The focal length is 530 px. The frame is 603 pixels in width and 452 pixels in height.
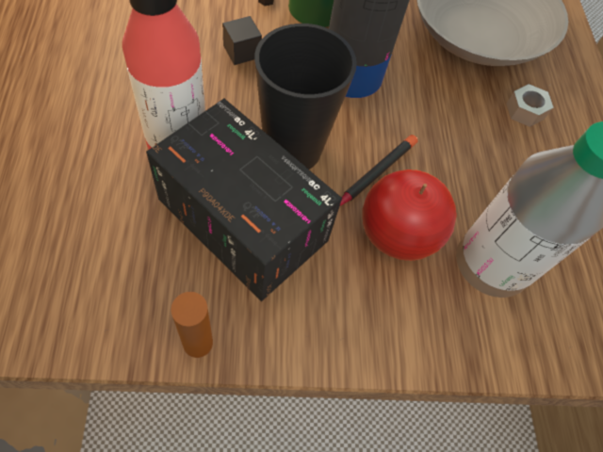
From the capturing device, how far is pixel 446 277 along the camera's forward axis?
420 millimetres

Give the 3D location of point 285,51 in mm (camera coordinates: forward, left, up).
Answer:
(402, 13, 133)

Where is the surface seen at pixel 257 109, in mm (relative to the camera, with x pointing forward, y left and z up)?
(482, 40, 106)

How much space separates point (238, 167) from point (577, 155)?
8.16 inches

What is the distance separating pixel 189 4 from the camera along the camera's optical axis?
540 mm

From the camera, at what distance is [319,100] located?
1.181ft

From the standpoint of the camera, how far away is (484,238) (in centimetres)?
38.0

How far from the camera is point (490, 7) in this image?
0.57 m

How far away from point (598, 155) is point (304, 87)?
0.23 meters

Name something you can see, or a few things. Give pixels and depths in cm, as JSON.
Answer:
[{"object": "nut", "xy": [531, 100], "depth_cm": 51.1}, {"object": "bottle", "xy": [547, 210], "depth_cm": 32.1}, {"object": "pen", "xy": [379, 169], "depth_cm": 45.2}, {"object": "cup", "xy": [302, 72], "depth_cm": 42.2}]

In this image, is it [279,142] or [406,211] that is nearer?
[406,211]

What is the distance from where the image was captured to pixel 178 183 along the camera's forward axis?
35.9 centimetres

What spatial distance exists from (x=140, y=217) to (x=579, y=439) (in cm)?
109.2

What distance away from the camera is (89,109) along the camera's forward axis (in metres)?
0.46

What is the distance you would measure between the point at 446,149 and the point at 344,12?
0.15 m

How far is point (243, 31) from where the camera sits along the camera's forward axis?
488 mm

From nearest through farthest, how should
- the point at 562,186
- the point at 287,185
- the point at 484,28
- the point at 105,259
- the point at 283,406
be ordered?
1. the point at 562,186
2. the point at 287,185
3. the point at 105,259
4. the point at 484,28
5. the point at 283,406

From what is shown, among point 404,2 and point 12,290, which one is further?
point 404,2
